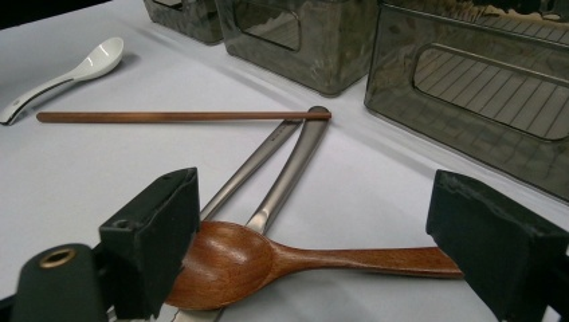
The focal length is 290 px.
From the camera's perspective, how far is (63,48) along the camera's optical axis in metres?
0.367

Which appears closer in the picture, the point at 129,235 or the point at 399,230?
the point at 129,235

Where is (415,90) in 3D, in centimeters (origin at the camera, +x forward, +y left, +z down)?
(18.5, -8.3, -4.5)

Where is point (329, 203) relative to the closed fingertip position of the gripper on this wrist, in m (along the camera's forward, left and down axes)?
(0.056, -0.017, 0.018)

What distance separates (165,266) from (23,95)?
294mm

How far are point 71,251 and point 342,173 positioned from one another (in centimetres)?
14.8

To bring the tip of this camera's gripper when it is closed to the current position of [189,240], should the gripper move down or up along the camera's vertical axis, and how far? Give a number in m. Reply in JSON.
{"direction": "down", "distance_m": 0.018}

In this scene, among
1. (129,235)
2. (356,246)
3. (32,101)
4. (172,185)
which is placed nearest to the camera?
(129,235)

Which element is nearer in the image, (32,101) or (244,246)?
(244,246)

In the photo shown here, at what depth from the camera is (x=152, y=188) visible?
0.079 meters

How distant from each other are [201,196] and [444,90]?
0.203 metres

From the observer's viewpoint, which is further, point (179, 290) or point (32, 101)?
point (32, 101)

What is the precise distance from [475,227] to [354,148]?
4.98 inches

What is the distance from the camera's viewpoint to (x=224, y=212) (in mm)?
170

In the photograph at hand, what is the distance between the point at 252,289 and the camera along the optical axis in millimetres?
125

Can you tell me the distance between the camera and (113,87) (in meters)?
0.288

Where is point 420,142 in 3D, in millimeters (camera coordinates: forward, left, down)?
(197, -92, -12)

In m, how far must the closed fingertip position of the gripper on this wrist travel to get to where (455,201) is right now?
0.050

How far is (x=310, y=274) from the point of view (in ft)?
0.464

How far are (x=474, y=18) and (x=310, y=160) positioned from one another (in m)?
0.286

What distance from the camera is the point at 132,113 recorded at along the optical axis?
243 millimetres

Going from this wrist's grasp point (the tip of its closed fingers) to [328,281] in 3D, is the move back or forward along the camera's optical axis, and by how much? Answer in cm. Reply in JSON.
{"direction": "forward", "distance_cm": 2.6}

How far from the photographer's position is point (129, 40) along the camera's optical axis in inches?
14.52

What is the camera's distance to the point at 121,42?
1.022ft

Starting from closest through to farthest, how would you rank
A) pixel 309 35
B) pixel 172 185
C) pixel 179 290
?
pixel 172 185 → pixel 179 290 → pixel 309 35

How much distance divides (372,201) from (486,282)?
9.5cm

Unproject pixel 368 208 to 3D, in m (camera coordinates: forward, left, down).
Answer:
(0.164, -0.047, 0.027)
